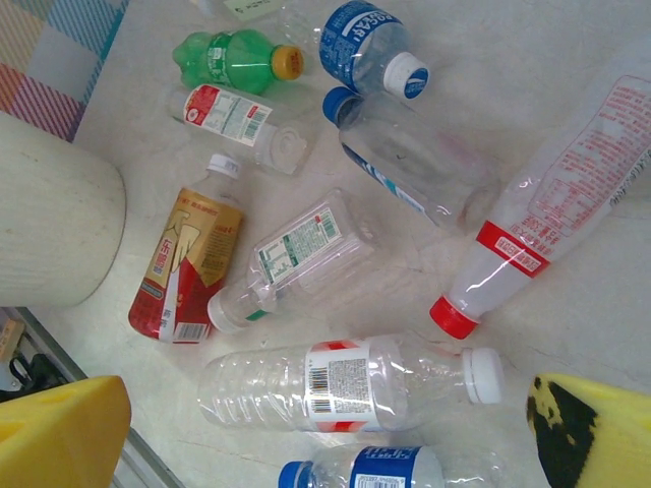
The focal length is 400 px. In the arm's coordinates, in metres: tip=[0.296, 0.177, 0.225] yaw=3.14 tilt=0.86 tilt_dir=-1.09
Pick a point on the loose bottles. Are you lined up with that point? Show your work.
Loose bottles: at (346, 381)
Going straight down, the gripper lands at: (462, 373)
Offset right in the picture ≈ -0.069 m
Offset up in the picture ≈ -0.004 m
Picture right, in the arm's axes = (cos(yaw), sin(yaw)) = (cos(3.14), sin(3.14)) = (-1.000, 0.002)
Picture up, in the arm's axes = (-sin(yaw), cos(yaw)) = (-0.002, -1.000)
Move = offset right * picture right + offset up * picture up = -0.069 * (-1.000, 0.002) + (-0.004) * (-0.002, -1.000) = (0.069, 0.004) m
Goal = tip + move = (0.296, 0.177) + (0.069, 0.004) = (0.365, 0.181) m
Length of the move = sqrt(0.069^2 + 0.004^2) = 0.069 m
Lined up (within 0.02 m)? 0.069 >= 0.02, so no
